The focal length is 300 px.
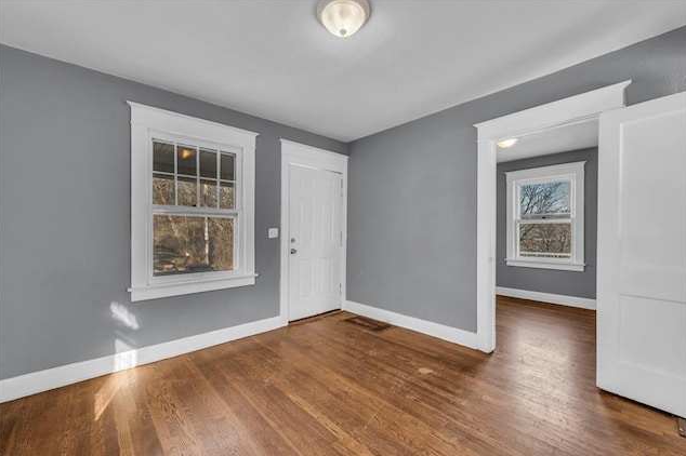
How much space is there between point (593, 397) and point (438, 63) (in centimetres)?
283

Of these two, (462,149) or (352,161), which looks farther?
(352,161)

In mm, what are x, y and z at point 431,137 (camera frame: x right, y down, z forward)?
(1052, -1082, 3545)

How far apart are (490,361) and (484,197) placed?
160 centimetres

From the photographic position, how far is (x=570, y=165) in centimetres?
491

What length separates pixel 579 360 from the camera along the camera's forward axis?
2822 millimetres

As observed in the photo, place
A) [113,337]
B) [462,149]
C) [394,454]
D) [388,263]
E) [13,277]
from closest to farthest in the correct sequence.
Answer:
[394,454] < [13,277] < [113,337] < [462,149] < [388,263]

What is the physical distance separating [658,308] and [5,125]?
15.8ft

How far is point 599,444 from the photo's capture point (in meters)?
1.70

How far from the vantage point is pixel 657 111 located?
79.4 inches

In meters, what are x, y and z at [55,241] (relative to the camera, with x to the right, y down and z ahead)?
(-2.29, 0.11, 2.37)

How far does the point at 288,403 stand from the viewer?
2.13 metres

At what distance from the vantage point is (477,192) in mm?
3121

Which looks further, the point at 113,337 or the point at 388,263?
the point at 388,263

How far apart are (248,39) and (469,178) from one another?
8.04 feet

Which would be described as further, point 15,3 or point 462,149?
point 462,149

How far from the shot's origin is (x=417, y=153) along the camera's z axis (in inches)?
145

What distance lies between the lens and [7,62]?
2199mm

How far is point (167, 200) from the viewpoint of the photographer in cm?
293

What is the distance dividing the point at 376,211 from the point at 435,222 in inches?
37.3

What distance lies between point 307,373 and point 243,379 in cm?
53

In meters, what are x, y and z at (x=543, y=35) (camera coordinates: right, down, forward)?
(1.42, -1.37, 2.10)

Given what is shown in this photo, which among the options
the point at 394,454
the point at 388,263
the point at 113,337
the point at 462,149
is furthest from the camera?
the point at 388,263
